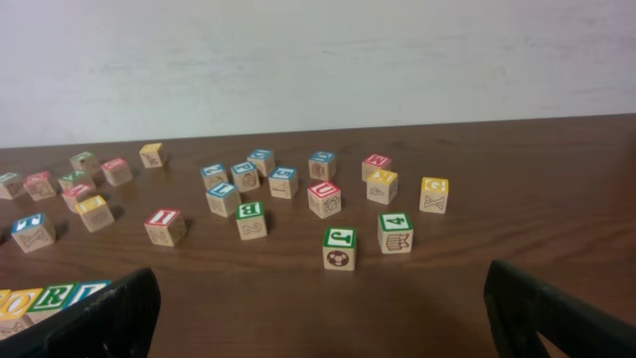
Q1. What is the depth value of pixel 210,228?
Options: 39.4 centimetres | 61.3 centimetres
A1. 39.4 centimetres

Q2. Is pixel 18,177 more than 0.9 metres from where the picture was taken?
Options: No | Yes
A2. No

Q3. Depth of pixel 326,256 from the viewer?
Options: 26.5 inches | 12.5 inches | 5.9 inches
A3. 12.5 inches

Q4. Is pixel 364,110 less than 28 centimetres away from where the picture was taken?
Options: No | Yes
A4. No

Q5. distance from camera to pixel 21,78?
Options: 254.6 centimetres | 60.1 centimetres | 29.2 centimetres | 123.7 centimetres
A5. 60.1 centimetres

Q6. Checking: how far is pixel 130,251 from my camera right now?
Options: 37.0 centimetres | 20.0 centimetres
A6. 37.0 centimetres

